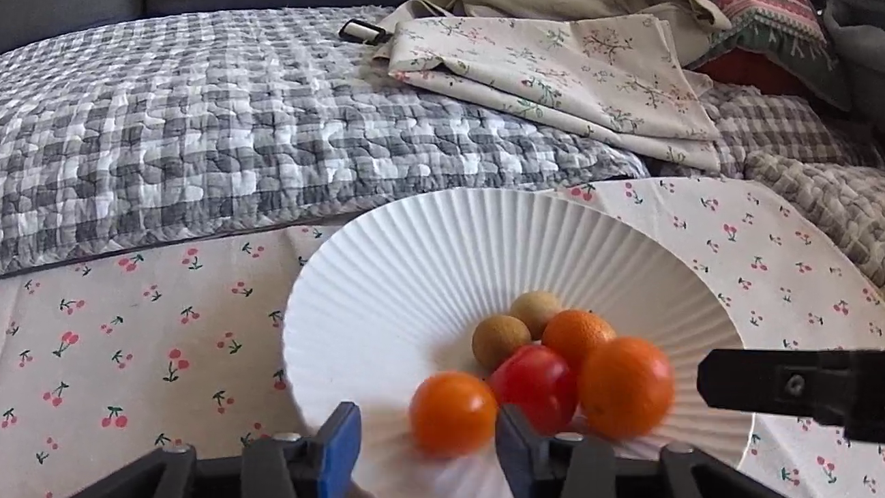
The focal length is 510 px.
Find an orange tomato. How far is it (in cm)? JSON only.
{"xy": [626, 379], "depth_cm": 18.0}
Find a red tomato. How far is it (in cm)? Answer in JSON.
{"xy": [535, 379], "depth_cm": 20.3}
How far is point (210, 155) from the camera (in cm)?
30.1
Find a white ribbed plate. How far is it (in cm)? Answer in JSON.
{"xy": [387, 305], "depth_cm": 24.4}
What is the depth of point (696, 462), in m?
0.084
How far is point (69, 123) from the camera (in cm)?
29.0
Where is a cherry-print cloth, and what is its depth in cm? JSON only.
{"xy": [27, 385], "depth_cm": 20.5}
